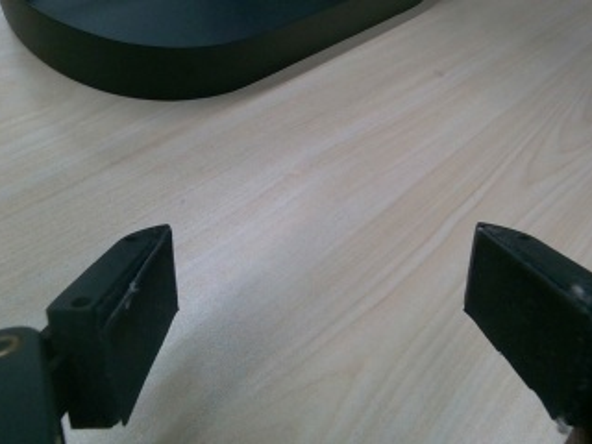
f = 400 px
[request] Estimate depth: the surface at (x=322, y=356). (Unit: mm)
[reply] roughly 144 millimeters
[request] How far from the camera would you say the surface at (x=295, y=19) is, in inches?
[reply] roughly 7.4 inches
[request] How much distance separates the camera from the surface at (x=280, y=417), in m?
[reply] roughly 0.131 meters
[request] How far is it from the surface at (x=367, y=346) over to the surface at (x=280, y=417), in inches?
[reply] roughly 1.6 inches
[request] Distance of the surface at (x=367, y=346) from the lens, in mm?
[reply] roughly 149 millimeters
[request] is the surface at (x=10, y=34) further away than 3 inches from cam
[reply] yes
